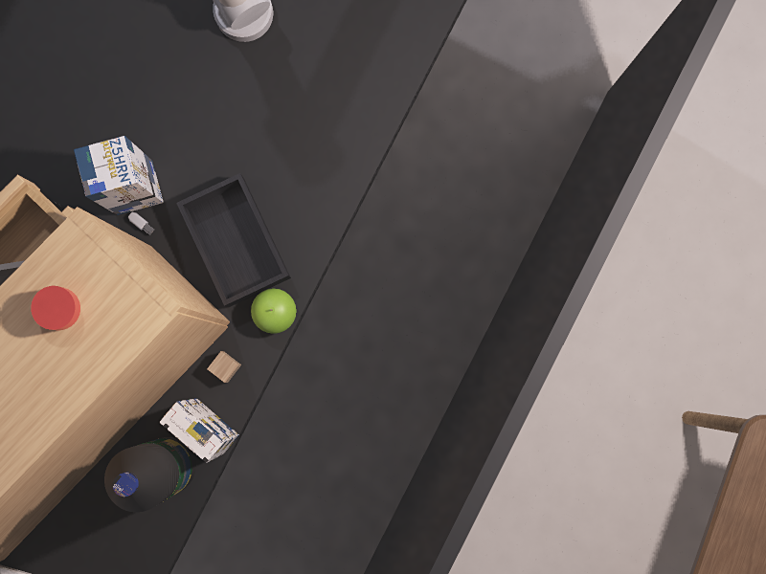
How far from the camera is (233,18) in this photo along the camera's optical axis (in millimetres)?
1782

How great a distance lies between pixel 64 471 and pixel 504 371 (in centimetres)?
62.9

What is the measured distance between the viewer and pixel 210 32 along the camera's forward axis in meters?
1.90

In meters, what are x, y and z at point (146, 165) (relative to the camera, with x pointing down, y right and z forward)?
(-0.184, -0.357, 1.809)

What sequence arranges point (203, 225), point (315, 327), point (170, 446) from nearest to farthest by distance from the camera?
point (170, 446)
point (203, 225)
point (315, 327)

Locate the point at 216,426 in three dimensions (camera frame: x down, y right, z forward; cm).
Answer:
(20.4, -24.3, 176.1)

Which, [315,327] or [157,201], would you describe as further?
[315,327]

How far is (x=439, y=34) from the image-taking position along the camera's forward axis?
1.90 m

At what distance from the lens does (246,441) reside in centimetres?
250.5

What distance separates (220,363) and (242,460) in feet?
2.35

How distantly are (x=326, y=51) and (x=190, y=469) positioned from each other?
2.244 ft

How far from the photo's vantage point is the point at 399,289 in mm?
2527

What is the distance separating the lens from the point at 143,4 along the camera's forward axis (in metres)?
1.91

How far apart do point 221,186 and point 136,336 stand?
1.546 ft

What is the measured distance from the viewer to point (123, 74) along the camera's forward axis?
1898 millimetres

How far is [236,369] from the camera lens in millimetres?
1856

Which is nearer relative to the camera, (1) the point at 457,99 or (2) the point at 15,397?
(2) the point at 15,397
